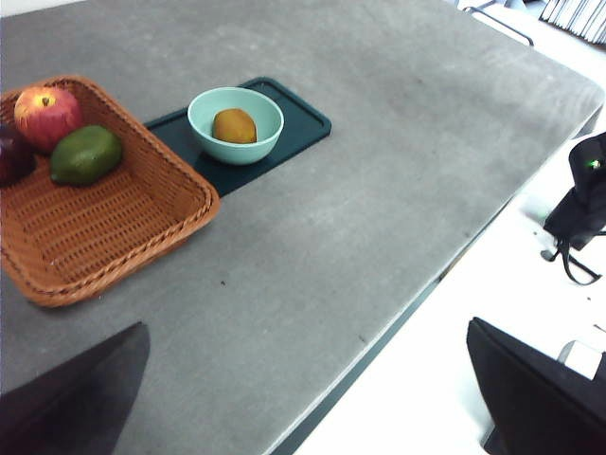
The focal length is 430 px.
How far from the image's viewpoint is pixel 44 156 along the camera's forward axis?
0.510 metres

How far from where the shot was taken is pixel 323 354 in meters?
0.426

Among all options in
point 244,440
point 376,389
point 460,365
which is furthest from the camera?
point 460,365

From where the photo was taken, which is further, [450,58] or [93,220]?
[450,58]

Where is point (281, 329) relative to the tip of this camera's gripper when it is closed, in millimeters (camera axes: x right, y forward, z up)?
(-30, 313, -73)

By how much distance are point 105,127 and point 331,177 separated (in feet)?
0.960

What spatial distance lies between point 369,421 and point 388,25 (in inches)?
32.22

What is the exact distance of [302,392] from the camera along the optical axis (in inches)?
15.72

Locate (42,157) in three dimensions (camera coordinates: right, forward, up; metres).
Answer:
(-0.317, 0.512, 0.083)

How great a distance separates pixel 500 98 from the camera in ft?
2.658

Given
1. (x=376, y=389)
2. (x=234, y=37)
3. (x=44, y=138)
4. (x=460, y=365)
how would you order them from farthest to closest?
(x=234, y=37), (x=44, y=138), (x=460, y=365), (x=376, y=389)

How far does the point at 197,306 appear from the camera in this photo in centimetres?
43.7

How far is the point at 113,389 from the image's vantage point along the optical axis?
4.06 inches

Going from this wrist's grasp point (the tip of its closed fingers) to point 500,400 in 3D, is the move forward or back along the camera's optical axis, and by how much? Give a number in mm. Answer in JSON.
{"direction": "back", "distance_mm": 19}

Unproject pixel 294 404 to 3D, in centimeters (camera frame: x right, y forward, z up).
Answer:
(-1.4, 39.2, -16.0)

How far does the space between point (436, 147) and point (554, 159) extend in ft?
0.688

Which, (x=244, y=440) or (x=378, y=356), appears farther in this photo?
(x=378, y=356)

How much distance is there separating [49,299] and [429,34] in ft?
2.887

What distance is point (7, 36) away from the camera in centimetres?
67.9

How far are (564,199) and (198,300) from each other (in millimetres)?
474

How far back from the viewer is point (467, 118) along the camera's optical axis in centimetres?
74.8

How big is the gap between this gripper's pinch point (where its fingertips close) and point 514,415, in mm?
54

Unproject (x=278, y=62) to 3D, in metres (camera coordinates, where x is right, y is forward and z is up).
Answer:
(-0.055, 0.762, 0.293)

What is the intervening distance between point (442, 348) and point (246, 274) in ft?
0.732

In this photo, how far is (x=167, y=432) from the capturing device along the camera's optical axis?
360 millimetres

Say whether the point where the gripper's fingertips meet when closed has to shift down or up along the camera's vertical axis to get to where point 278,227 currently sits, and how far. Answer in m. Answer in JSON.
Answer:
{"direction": "up", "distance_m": 0.029}

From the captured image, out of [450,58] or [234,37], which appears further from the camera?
[450,58]
